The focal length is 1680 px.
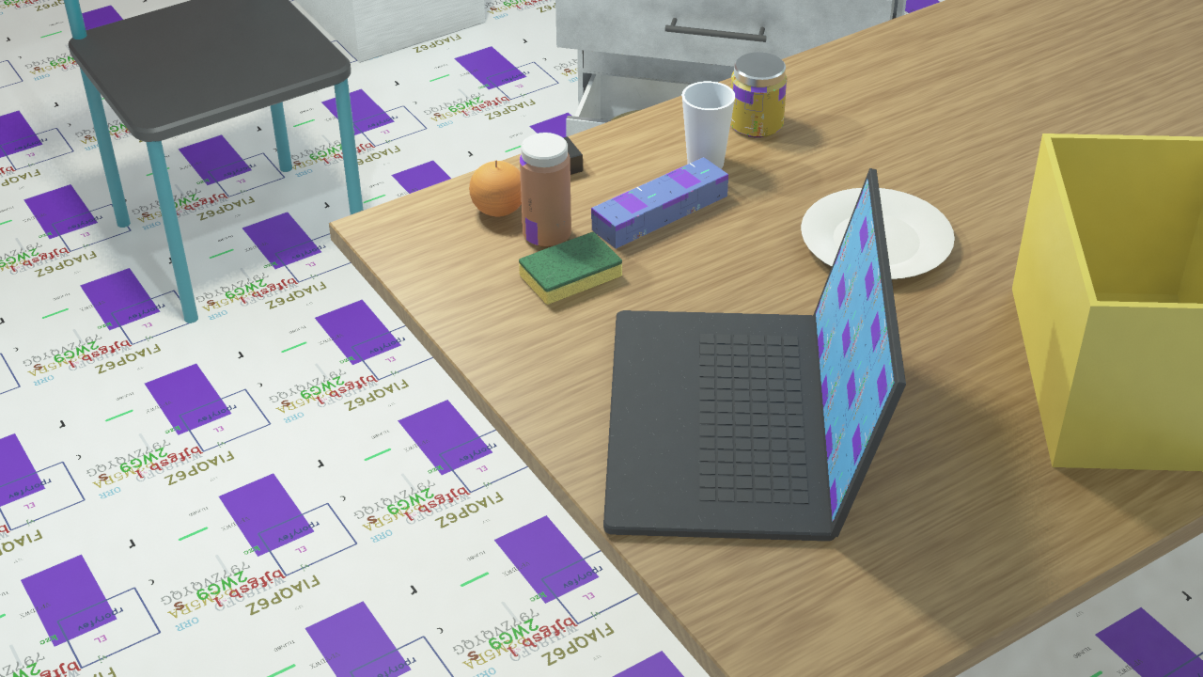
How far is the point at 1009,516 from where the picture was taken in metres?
1.716

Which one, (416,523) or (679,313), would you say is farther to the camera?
(416,523)

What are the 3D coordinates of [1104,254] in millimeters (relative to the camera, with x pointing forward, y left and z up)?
(1950, -584, 98)

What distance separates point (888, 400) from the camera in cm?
156.7

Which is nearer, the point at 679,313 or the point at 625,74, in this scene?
the point at 679,313

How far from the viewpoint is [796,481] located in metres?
1.737

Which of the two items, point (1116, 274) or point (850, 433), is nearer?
point (850, 433)

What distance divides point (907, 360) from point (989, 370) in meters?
0.091

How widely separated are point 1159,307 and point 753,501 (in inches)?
17.39

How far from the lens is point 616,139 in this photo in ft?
7.359

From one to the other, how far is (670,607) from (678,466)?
18.2 cm

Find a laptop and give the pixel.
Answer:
(757, 405)

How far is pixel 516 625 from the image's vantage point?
2.761 meters

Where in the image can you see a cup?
[707, 120]

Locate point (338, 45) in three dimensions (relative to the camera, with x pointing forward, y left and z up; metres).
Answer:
(4.168, 0.652, 0.727)

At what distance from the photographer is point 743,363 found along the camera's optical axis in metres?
1.879

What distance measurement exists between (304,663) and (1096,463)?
1.426 meters

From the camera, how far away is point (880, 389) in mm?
1601

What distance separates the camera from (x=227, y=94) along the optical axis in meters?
3.144
